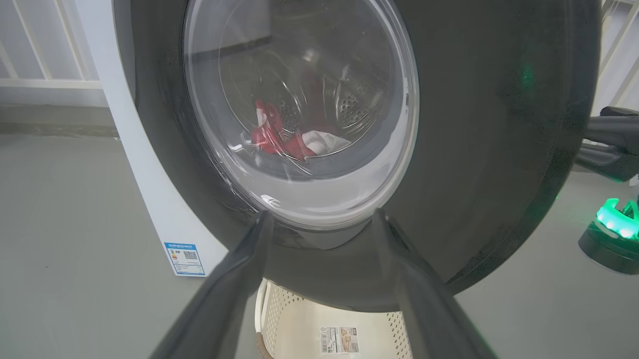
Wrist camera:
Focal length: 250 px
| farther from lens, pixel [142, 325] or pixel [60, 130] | pixel [60, 130] |
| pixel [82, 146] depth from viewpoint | 44.8 inches |
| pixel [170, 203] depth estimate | 18.6 inches |
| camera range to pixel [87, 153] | 43.3 inches |
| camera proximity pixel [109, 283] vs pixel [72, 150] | pixel [109, 283] |
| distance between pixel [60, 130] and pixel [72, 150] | 6.0 inches |
